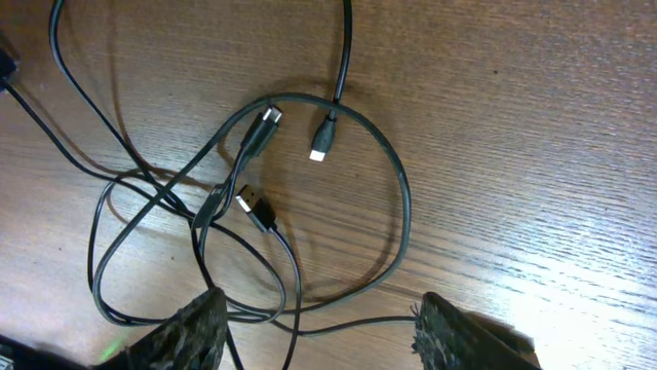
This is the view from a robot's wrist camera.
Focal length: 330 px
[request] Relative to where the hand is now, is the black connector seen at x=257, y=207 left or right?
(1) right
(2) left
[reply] (2)
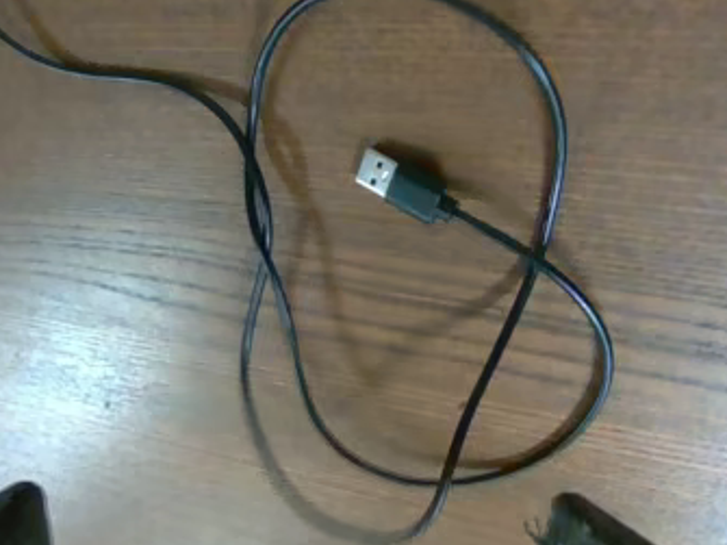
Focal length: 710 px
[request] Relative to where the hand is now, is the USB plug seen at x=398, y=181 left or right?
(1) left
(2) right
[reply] (2)
